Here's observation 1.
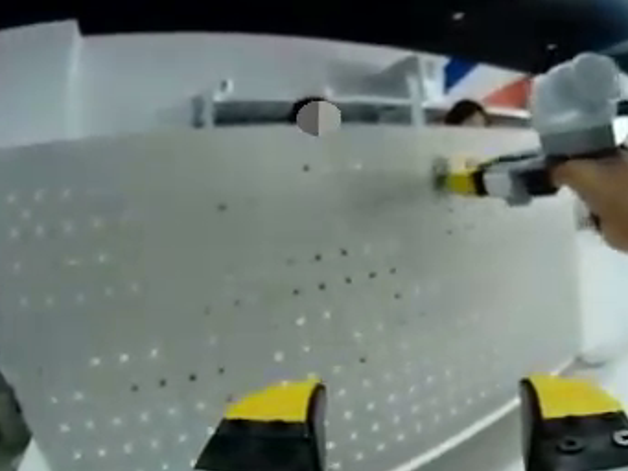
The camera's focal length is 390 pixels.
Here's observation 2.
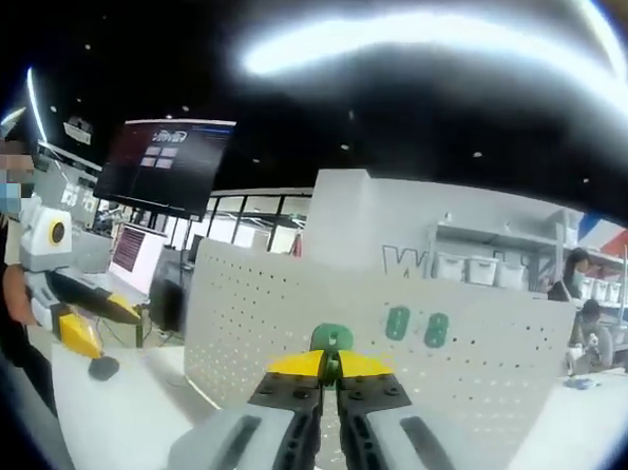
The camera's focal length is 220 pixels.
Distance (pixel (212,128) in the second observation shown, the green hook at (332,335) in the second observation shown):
0.76 m
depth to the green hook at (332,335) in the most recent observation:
0.13 m
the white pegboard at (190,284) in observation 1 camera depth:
0.30 m
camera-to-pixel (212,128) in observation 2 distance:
0.64 m
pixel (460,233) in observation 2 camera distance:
1.94 m
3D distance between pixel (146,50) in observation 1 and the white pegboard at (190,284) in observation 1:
2.86 m
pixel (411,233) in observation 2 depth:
2.57 m
